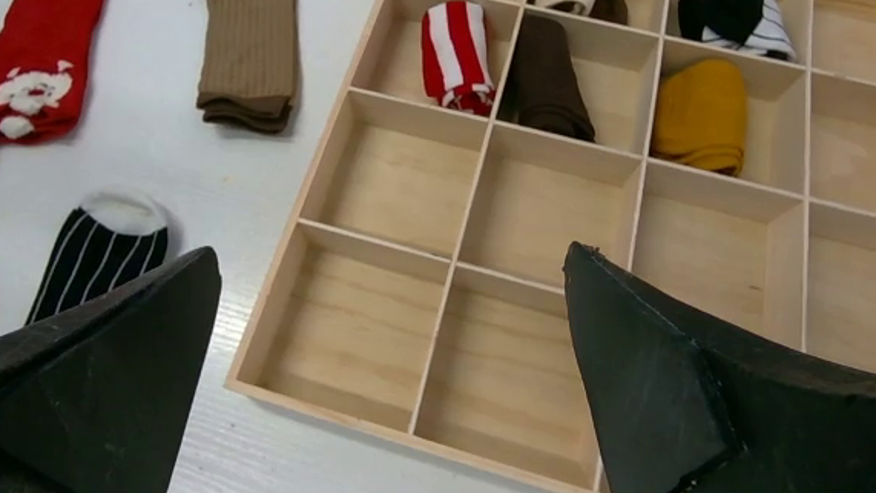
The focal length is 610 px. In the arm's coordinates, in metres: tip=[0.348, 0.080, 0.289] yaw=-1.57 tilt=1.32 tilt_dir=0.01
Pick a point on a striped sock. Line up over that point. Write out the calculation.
Striped sock: pixel (112, 238)
Spot straight below the gripper: (415, 393)
Offset right in the picture ≈ -0.222 m
Offset up in the picture ≈ 0.104 m
Picture right, in the arm's axes = (cos(yaw), sin(yaw)) = (cos(-1.57), sin(-1.57)) = (0.001, -1.000)
Picture up, in the arm's axes = (-sin(yaw), cos(yaw)) = (1.000, 0.001)
Move = offset right × picture right + offset up × picture up = -0.222 × (0.001, -1.000) + 0.104 × (1.000, 0.001) = (0.104, 0.222) m
Goal = tip + move = (0.348, 0.080) + (0.104, 0.222) = (0.452, 0.302) m
Distance to move = √(0.104² + 0.222²) = 0.245 m
Lined up before moving (within 0.02 m)? 0.245 ≥ 0.02, so no
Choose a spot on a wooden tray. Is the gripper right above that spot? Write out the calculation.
Wooden tray: pixel (408, 326)
Spot straight below the gripper: (415, 393)
Offset right in the picture ≈ -0.006 m
Offset up in the picture ≈ 0.045 m
Picture right, in the arm's axes = (cos(yaw), sin(yaw)) = (cos(-1.57), sin(-1.57)) = (0.001, -1.000)
Picture up, in the arm's axes = (-sin(yaw), cos(yaw)) = (1.000, 0.001)
Move = offset right × picture right + offset up × picture up = -0.006 × (0.001, -1.000) + 0.045 × (1.000, 0.001) = (0.045, 0.006) m
Goal = tip + move = (0.348, 0.080) + (0.045, 0.006) = (0.393, 0.086) m
Distance to move = √(0.045² + 0.006²) = 0.045 m
Lined up (within 0.02 m)? 0.045 ≥ 0.02, so no
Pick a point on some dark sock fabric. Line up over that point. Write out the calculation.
Dark sock fabric: pixel (545, 89)
Spot straight below the gripper: (415, 393)
Offset right in the picture ≈ 0.094 m
Offset up in the picture ≈ 0.205 m
Picture right, in the arm's axes = (cos(yaw), sin(yaw)) = (cos(-1.57), sin(-1.57)) = (0.001, -1.000)
Picture up, in the arm's axes = (-sin(yaw), cos(yaw)) = (1.000, 0.001)
Move = offset right × picture right + offset up × picture up = 0.094 × (0.001, -1.000) + 0.205 × (1.000, 0.001) = (0.205, -0.094) m
Goal = tip + move = (0.348, 0.080) + (0.205, -0.094) = (0.553, -0.014) m
Distance to move = √(0.205² + (-0.094)²) = 0.226 m
Lined up before moving (within 0.02 m)? 0.226 ≥ 0.02, so no
